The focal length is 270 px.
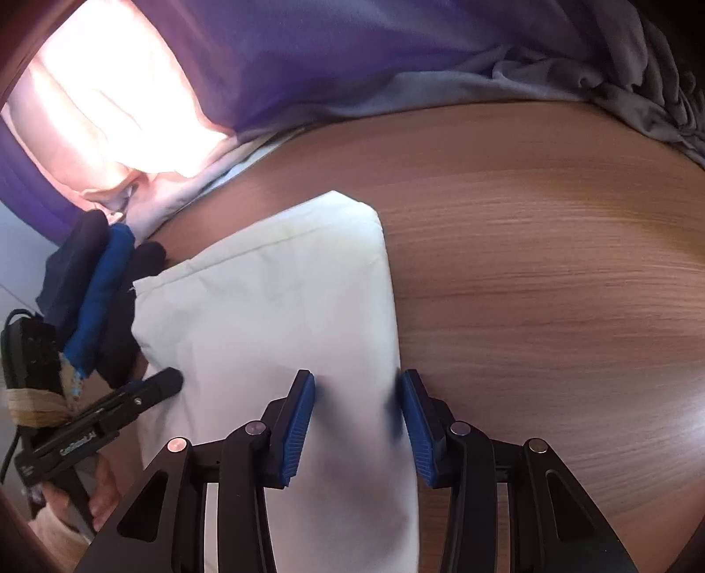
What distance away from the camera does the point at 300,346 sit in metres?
0.141

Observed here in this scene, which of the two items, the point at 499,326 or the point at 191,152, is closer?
the point at 499,326

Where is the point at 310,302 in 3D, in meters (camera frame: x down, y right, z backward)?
(0.004, -0.026, -0.148)

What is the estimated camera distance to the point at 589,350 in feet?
0.323

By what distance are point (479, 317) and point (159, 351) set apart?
0.221 m

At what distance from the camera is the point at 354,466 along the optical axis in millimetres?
107

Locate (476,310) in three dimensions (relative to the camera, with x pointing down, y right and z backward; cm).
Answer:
(0.8, 6.1, -13.3)

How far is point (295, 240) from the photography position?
6.30 inches

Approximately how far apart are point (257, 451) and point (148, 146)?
19.68 inches

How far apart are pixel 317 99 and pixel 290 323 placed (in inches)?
11.87

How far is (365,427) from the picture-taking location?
11.3 centimetres

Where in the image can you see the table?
(551,265)

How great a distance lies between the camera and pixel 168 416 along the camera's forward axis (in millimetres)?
157

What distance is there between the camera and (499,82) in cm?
17.9

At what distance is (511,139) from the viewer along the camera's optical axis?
7.13 inches

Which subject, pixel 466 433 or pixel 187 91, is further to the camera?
pixel 187 91

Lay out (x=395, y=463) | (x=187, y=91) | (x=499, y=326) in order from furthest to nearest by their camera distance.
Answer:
1. (x=187, y=91)
2. (x=499, y=326)
3. (x=395, y=463)

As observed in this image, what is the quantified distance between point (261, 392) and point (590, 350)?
0.177m
